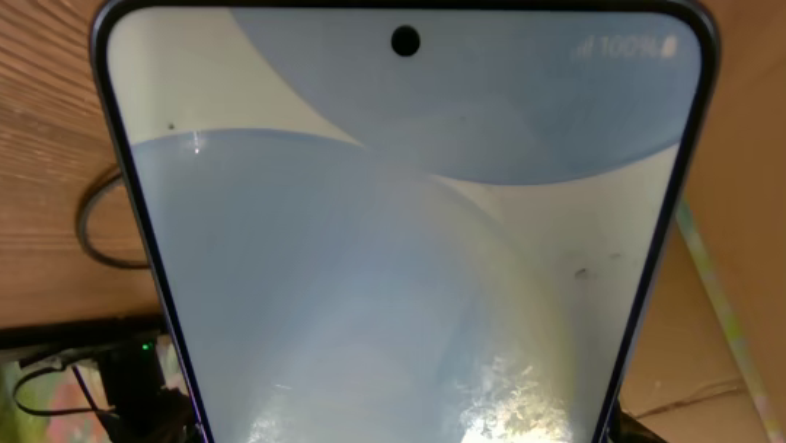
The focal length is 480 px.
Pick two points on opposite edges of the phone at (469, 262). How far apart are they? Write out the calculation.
True size ≈ 7.5 cm
Endpoints: (150, 262), (657, 262)
Size in the image = 657 − 150 = 507 px
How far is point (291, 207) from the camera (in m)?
0.066
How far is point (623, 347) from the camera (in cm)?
7.7
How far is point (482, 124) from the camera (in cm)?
6.1
